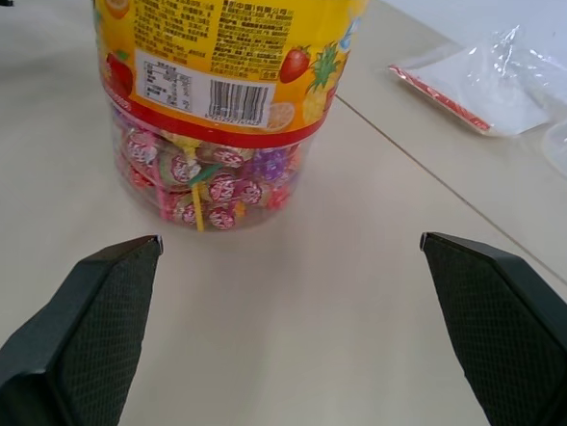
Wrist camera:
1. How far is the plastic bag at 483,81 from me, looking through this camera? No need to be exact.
420 mm.
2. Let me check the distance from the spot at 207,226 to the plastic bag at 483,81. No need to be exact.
372 mm.
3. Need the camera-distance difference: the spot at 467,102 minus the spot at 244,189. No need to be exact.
203 mm.
